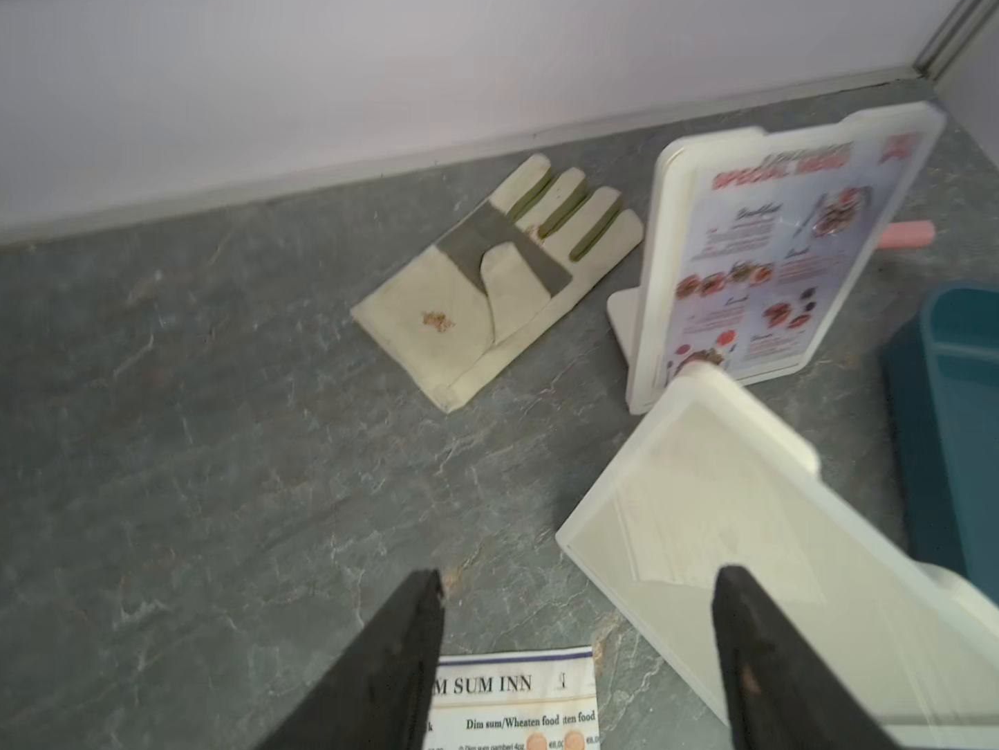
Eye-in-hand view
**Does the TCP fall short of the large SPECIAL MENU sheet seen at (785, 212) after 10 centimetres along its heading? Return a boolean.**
true

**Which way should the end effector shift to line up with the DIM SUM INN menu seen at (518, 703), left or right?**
left

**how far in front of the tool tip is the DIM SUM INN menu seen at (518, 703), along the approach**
10.8 centimetres

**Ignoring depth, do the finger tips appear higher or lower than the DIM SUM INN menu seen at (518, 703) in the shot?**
higher

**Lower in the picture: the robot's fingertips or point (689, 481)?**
the robot's fingertips

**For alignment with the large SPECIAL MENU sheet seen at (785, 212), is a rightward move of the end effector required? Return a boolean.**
true

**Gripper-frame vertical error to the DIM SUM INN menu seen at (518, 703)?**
25.4 centimetres down

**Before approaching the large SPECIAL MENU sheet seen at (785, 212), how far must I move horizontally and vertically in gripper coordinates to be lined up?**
12.9 centimetres right and 2.2 centimetres up

